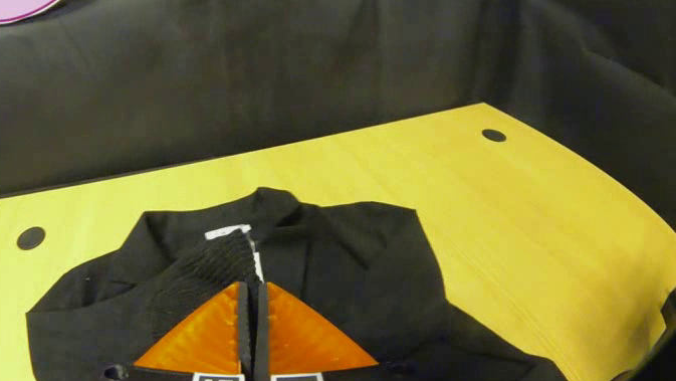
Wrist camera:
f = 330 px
Query: What's the depth to point (278, 277), in millimeters? Format: JSON
Result: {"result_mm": 289}
Query: How far away does point (417, 51) sit from the point where this was shot, in millimeters? Format: JSON
Result: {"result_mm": 573}
Query: Please tell me the depth of point (3, 51) as seen from the camera. (Unit: millimeters) Format: JSON
Result: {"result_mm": 236}
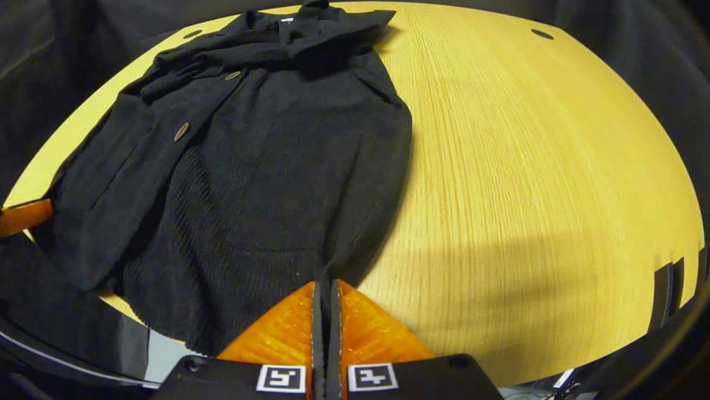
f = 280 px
Query: What's the depth to point (233, 155), in millimeters? Format: JSON
Result: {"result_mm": 213}
Query: How far away does the table seen at (532, 189) sit from the point where this was shot, in millimeters? Format: JSON
Result: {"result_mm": 188}
Query: Please tell me the depth of point (258, 255) as seen from the camera. (Unit: millimeters) Format: JSON
Result: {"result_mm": 162}
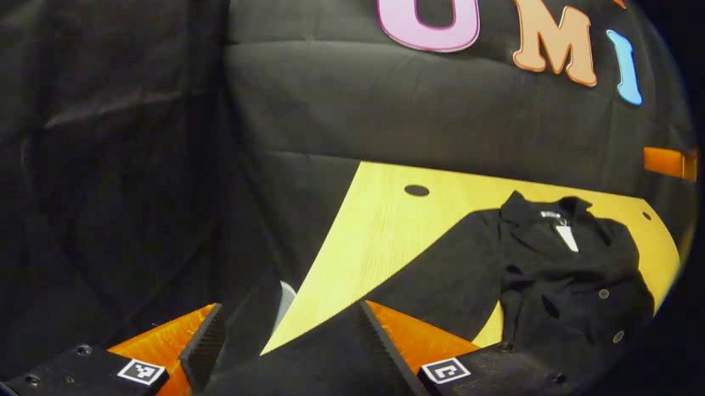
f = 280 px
Query: What's the depth to the pale wooden table seen at (376, 229), in millimeters? Format: JSON
Result: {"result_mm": 400}
Query: How far away does point (119, 70) sit from the point where this was shot, in millimeters? Format: JSON
Result: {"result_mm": 235}
Query: Please tell me the depth of point (465, 142) as seen from the camera. (Unit: millimeters) Format: JSON
Result: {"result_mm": 668}
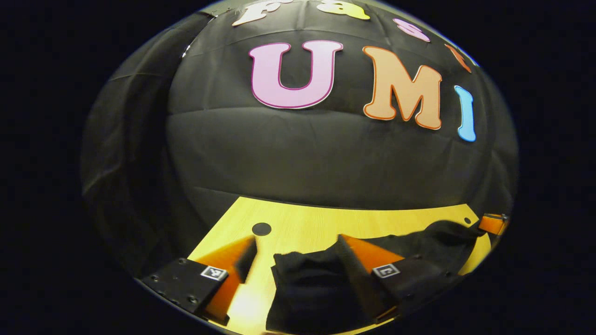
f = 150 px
Query: What's the depth to point (408, 225), in millimeters? Format: JSON
Result: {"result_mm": 333}
Query: How far away does point (186, 225) sit from the point where this was shot, in millimeters? Format: JSON
Result: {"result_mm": 551}
Query: Please tell me the depth of point (254, 184) as seen from the camera. (Unit: millimeters) Format: JSON
Result: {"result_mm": 503}
